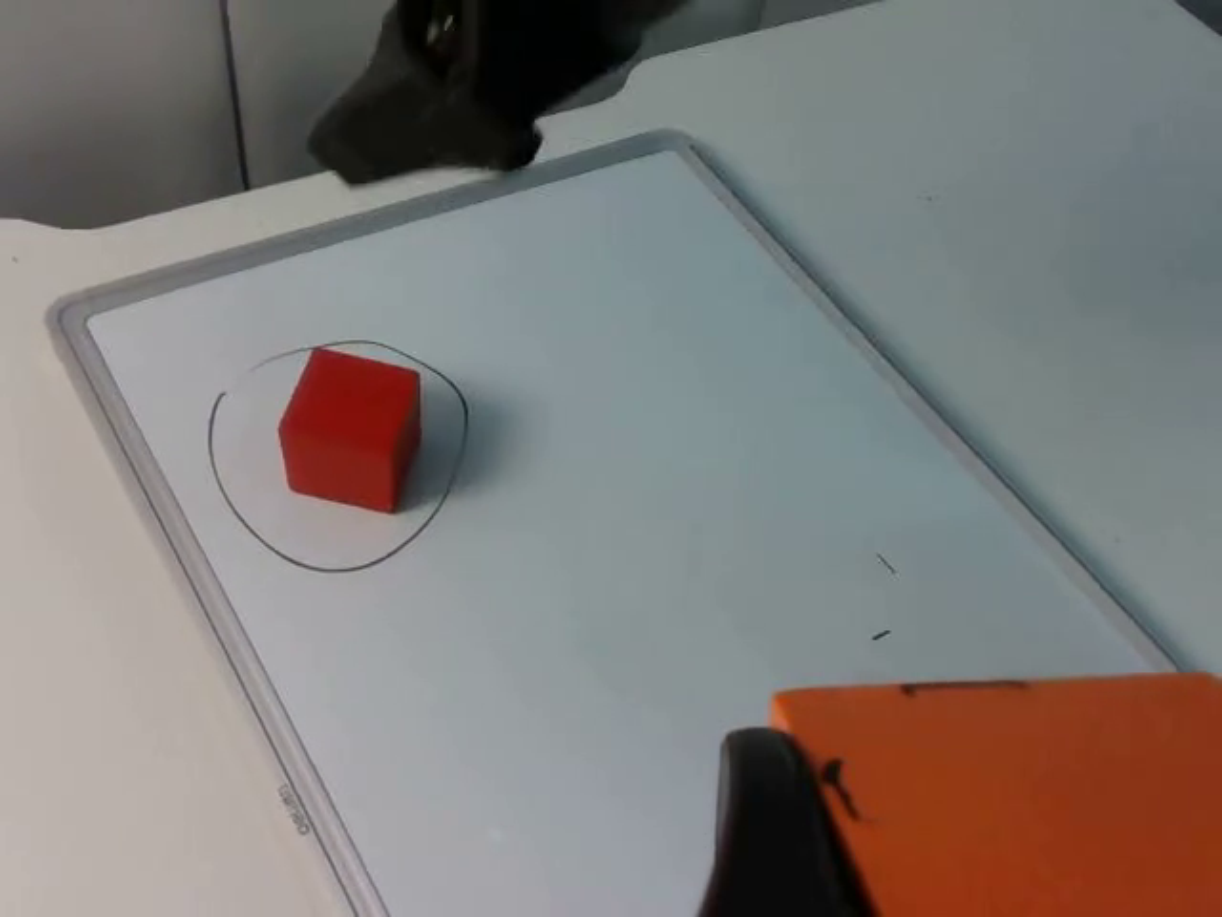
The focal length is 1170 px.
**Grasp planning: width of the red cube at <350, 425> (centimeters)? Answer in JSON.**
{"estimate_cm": 6.4}

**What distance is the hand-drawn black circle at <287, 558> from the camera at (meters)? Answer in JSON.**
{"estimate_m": 0.529}

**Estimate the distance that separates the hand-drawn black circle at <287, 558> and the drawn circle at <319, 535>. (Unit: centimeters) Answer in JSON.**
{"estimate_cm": 1.8}

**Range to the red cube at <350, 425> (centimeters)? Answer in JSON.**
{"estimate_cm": 50.9}

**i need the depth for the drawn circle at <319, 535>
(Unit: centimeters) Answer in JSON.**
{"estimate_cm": 53.6}

